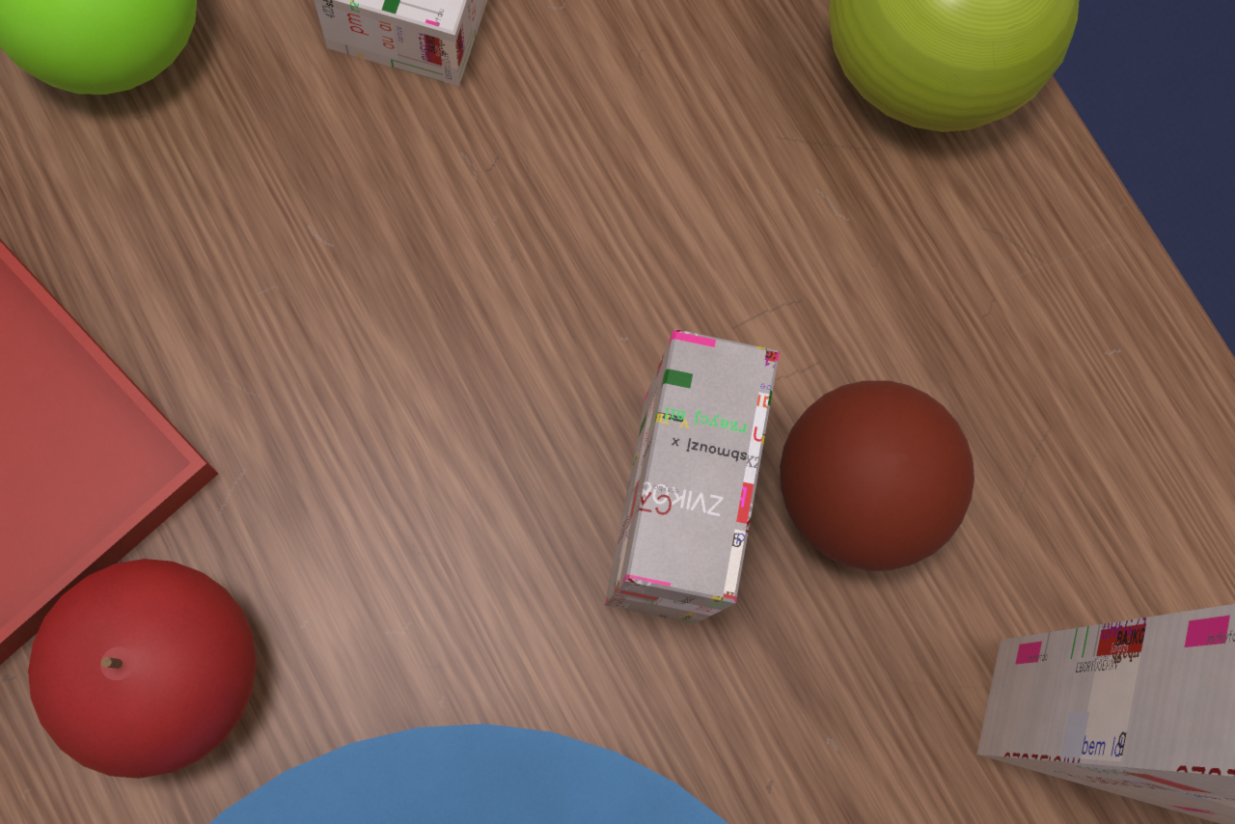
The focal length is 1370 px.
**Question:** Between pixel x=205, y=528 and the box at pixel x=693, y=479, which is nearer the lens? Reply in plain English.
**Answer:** From the camera's viewpoint, the closer of the box at pixel x=693, y=479 and pixel x=205, y=528 is the box at pixel x=693, y=479.

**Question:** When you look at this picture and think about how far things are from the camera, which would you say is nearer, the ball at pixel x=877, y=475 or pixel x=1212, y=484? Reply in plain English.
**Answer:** The ball at pixel x=877, y=475 and pixel x=1212, y=484 differ in depth, and the closer of them is the ball at pixel x=877, y=475.

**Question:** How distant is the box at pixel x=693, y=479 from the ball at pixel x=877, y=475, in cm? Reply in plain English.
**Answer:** The 3D distance between the ball at pixel x=877, y=475 and the box at pixel x=693, y=479 comes to 6.0 cm.

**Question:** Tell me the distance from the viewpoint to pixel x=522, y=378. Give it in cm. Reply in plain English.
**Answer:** From where the picture was taken, pixel x=522, y=378 is about 43.6 cm away.

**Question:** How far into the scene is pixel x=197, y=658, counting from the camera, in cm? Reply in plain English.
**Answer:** The image puts pixel x=197, y=658 at a depth of 36.1 cm.

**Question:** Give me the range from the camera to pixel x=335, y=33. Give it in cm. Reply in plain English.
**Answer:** The depth at pixel x=335, y=33 is 44.1 cm.

